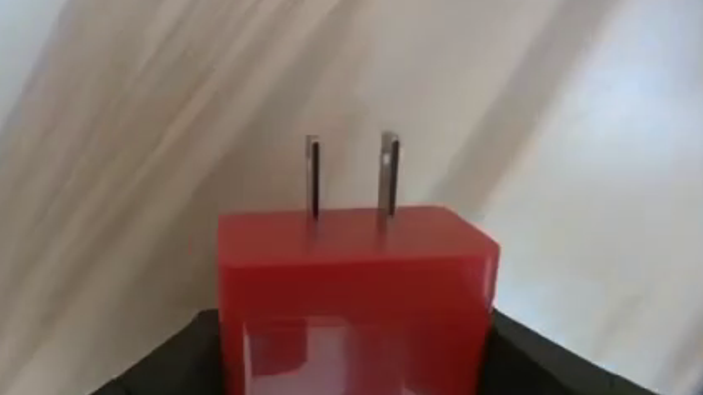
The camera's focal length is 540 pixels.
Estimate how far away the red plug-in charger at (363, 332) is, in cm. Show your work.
Real span ≈ 4.3 cm
Endpoints: (222, 341), (488, 325)
Span in the image = sqrt((488 - 222)^2 + (341 - 325)^2) = 266 px
Depth = focal length * real span / span in the image = 540 * 4.3 / 266 = 8.7 cm
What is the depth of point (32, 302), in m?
0.113
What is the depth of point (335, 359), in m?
0.086
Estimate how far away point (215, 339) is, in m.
0.090
